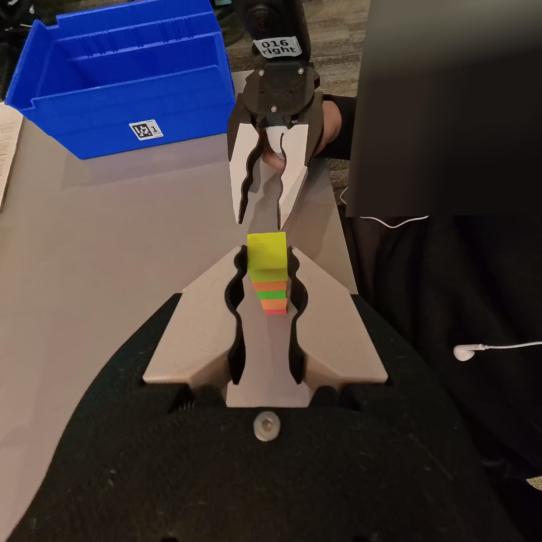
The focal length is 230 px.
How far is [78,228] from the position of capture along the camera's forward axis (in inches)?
13.49

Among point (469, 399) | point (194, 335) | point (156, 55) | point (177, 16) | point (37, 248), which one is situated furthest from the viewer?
point (156, 55)

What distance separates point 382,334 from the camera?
7.7 centimetres

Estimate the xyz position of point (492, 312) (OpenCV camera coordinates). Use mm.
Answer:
(198, 37, 203)

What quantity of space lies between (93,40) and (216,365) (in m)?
0.614

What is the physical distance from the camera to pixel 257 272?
147mm

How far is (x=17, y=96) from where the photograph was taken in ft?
1.009

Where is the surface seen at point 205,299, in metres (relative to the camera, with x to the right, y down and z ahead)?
(-0.026, 0.011, 0.091)

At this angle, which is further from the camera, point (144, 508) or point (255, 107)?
point (255, 107)

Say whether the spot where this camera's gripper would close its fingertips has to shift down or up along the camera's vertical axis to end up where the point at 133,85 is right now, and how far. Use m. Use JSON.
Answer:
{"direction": "up", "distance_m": 0.229}

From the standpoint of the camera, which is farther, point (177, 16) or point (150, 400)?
point (177, 16)

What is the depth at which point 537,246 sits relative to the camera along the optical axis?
18.2 centimetres

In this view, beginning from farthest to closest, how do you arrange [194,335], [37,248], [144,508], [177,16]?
[177,16], [37,248], [194,335], [144,508]

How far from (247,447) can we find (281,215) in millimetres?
204

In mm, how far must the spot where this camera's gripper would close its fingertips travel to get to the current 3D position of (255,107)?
169

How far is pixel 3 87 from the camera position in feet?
5.146

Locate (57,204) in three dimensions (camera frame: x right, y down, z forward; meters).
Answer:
(-0.340, -0.106, 0.361)

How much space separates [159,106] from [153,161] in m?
0.084

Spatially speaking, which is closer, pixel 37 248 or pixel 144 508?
pixel 144 508

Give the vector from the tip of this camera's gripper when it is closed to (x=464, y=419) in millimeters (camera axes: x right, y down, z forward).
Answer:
(199, 168, 82)

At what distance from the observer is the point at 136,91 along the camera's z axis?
30.6 cm

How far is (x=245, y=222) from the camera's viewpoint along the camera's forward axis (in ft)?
1.087

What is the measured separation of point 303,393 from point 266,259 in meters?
0.179

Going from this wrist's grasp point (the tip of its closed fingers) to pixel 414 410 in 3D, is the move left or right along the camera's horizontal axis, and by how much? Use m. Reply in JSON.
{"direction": "right", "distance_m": 0.036}

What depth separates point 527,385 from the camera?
0.182 metres

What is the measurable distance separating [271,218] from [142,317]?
8.51 inches

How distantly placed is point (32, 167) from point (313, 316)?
0.564 m
